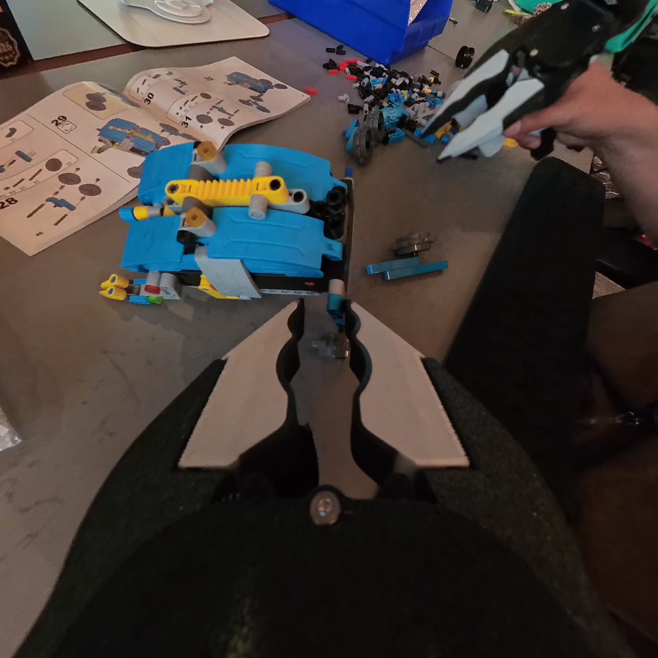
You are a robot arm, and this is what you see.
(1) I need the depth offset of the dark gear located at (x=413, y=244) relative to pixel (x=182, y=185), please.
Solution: 13.4 cm
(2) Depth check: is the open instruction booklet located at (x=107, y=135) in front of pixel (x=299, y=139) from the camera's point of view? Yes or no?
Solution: yes
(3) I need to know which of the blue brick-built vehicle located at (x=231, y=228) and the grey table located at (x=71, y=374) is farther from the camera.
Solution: the grey table
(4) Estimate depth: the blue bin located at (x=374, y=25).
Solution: 44.6 cm
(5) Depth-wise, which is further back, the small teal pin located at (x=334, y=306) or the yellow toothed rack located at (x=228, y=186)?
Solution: the small teal pin
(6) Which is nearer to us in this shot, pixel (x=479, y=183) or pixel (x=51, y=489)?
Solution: pixel (x=51, y=489)
